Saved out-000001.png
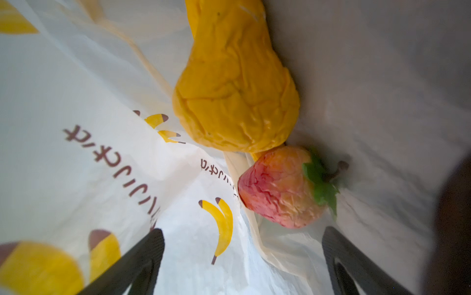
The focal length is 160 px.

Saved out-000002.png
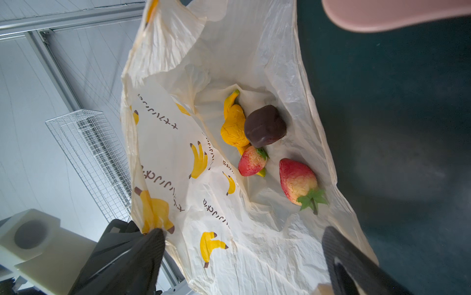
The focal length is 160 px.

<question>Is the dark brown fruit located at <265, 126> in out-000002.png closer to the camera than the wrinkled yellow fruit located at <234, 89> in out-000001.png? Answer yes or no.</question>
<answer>No</answer>
